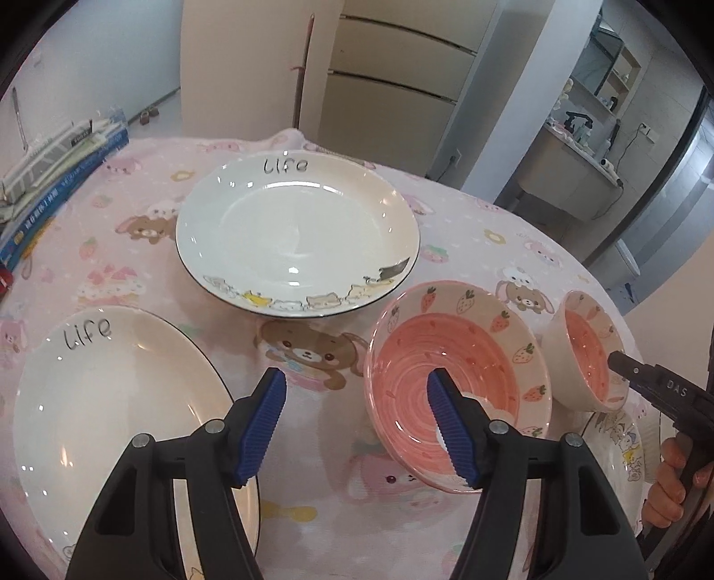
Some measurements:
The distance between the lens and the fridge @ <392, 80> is 77 cm.
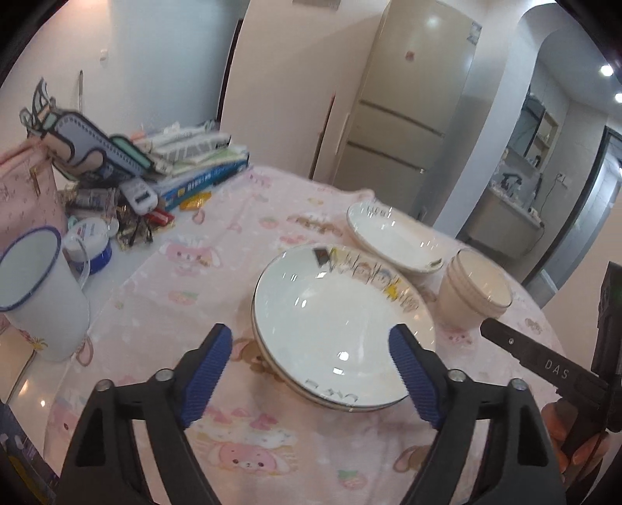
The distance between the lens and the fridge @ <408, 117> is 100 cm.
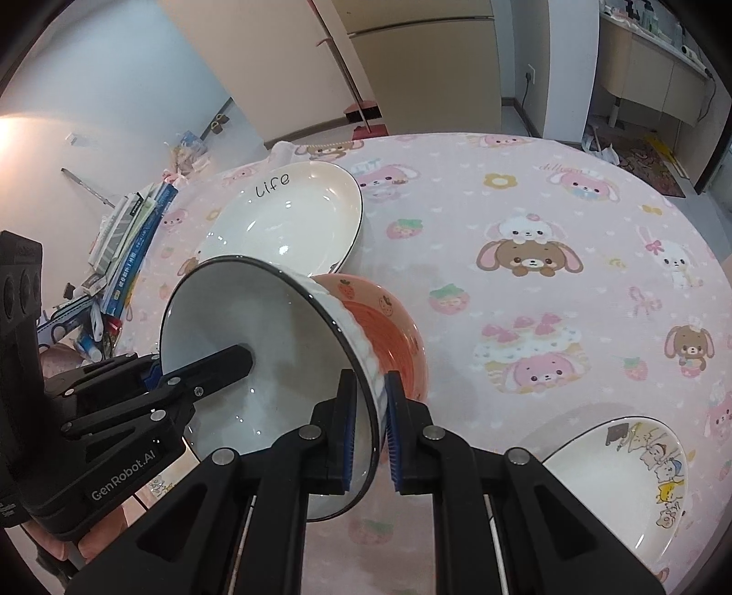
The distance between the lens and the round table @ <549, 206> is 22 cm.
